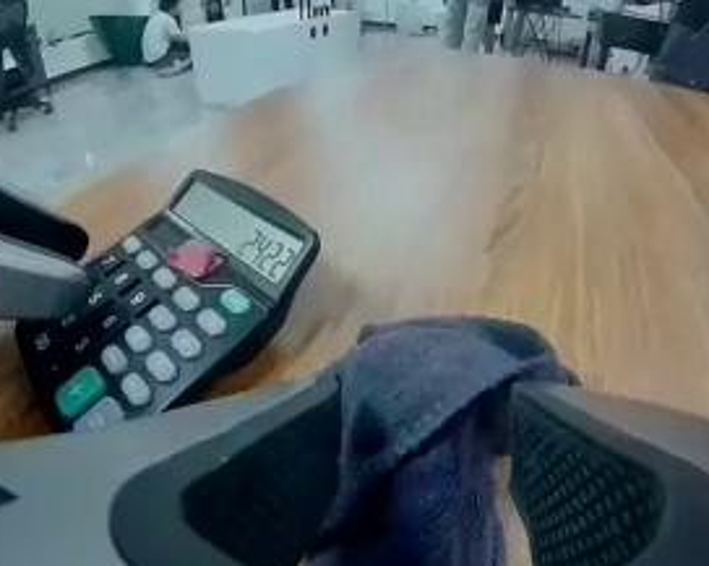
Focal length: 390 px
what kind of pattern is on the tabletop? streaky brown wood grain
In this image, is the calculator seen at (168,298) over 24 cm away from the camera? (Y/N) N
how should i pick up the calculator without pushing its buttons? grip it by its side edges
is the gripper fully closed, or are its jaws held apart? the jaws are partly open, with dark cloth between them.
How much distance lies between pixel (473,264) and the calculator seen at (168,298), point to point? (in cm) 17.2
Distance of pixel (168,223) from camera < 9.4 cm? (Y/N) N
